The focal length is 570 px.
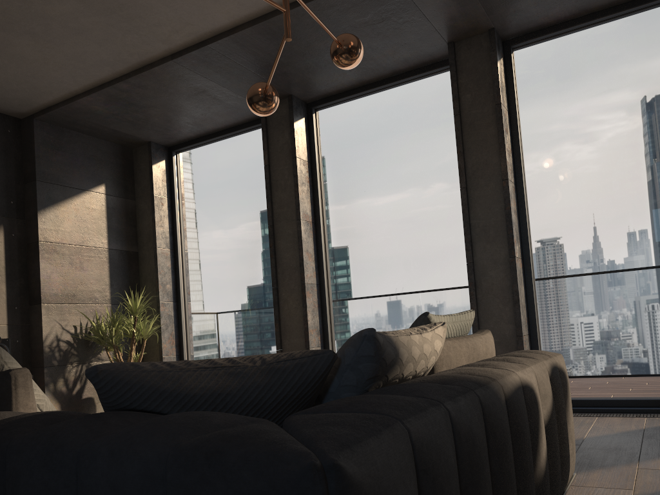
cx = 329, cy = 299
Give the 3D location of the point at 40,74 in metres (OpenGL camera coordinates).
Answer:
(-2.42, 1.88, -4.76)

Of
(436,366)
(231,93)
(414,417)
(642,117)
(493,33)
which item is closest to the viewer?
(414,417)

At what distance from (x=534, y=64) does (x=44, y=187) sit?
4606mm

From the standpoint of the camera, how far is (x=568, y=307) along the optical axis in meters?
4.41

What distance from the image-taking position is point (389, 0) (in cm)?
397

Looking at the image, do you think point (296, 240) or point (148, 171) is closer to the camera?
point (296, 240)

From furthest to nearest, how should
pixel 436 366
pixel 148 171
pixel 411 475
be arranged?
pixel 148 171, pixel 436 366, pixel 411 475

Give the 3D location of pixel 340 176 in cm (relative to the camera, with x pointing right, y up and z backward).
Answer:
(10, 118, -546)

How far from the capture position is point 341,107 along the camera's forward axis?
5.47 metres

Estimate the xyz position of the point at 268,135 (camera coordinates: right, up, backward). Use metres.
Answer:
(-0.60, 1.60, -5.57)

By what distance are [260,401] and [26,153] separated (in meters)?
5.44

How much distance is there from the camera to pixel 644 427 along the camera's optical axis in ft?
11.7

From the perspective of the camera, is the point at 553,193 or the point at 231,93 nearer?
the point at 553,193

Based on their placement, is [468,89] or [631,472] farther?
[468,89]

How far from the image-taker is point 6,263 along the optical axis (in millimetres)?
5366

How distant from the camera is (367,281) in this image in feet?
17.4

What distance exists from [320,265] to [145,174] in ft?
8.06

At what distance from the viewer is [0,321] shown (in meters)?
5.27

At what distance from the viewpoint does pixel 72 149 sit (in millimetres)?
5866

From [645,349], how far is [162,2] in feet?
13.8

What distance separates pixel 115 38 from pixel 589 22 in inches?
142

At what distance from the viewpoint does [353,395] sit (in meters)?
1.30

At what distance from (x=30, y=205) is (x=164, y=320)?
174cm
